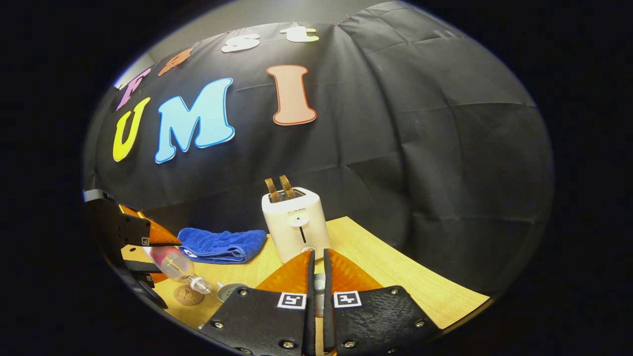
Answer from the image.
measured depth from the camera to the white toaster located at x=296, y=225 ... 283mm
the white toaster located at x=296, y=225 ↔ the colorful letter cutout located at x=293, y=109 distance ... 451mm
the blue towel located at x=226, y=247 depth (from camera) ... 346mm
